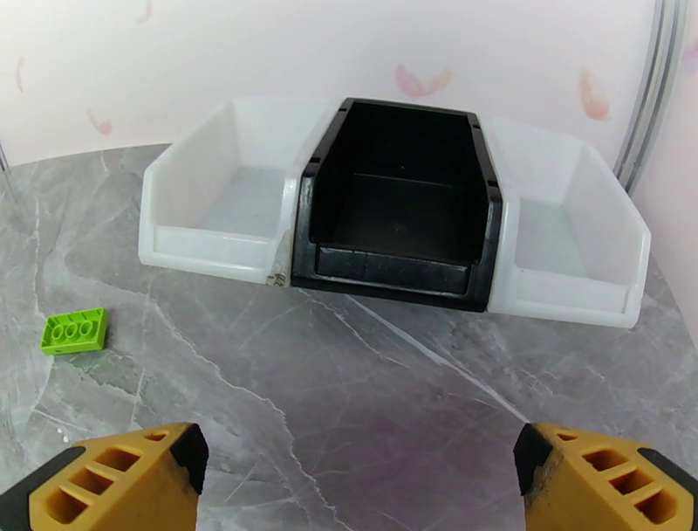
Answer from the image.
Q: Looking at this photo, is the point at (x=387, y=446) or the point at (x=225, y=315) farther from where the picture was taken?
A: point at (x=225, y=315)
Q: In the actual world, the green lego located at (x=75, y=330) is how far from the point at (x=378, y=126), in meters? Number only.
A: 0.296
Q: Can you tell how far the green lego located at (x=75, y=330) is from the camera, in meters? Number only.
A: 0.203
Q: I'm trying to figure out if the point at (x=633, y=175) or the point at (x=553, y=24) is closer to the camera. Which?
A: point at (x=553, y=24)
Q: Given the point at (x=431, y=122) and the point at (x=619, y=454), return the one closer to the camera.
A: point at (x=619, y=454)
